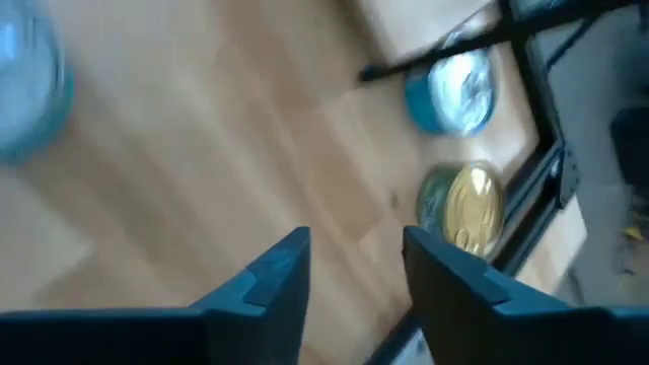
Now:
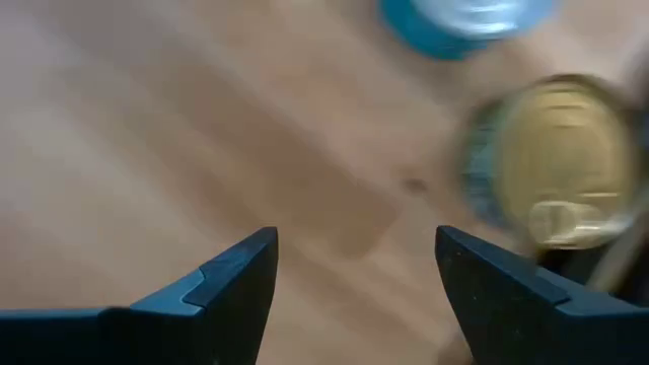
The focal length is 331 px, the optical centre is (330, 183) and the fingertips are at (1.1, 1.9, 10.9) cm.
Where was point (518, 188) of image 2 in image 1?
[452, 224]
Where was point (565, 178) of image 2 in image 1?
[472, 221]
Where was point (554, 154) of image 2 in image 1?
[470, 206]
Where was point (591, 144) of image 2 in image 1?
[485, 205]
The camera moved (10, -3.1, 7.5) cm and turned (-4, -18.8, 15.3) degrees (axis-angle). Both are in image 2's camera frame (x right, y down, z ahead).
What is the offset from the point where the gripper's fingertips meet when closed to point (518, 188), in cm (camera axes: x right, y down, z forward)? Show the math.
In image 1: (452, 224)
Lens distortion: small
With the camera's turn undone = (452, 224) rotated by (4, 18.8, -15.3) degrees = (602, 150)
Shift in x = 602 - 518 = 84 px
Pixels from centre = 602 - 330 = 272 px
Depth = (focal length * move right - pixels from centre * move ahead) / shift = (331 * 10 - 272 * 7.5) / 84 = (3310 - 2040) / 84 = 1270 / 84 = 15.1 cm
Right of the camera = (x - centre x) * depth / focal length = (518 - 330) * 15.1 / 331 = 8.6 cm
Down from the camera = (y - centre y) * depth / focal length = (188 - 183) * 15.1 / 331 = 0.2 cm
Offset = (right, down, depth) - fingertips = (8.6, 0.2, 15.1) - (1.1, 1.9, 10.9) = (7.5, -1.7, 4.2) cm
Between the fingers? no
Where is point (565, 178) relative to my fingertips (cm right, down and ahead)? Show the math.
In image 1: (472, 221)
Lens distortion: small
With the camera's turn undone = (472, 221) rotated by (4, 18.8, -15.3) degrees = (630, 139)
Shift in x = 630 - 565 = 65 px
Pixels from centre = 630 - 330 = 300 px
Depth = (focal length * move right - pixels from centre * move ahead) / shift = (331 * 10 - 300 * 7.5) / 65 = (3310 - 2250) / 65 = 1060 / 65 = 16.3 cm
Right of the camera = (x - centre x) * depth / focal length = (565 - 330) * 16.3 / 331 = 11.6 cm
Down from the camera = (y - centre y) * depth / focal length = (178 - 183) * 16.3 / 331 = -0.2 cm
Offset = (right, down, depth) - fingertips = (11.6, -0.2, 16.3) - (1.1, 1.9, 10.9) = (10.5, -2.1, 5.4) cm
Between the fingers? no
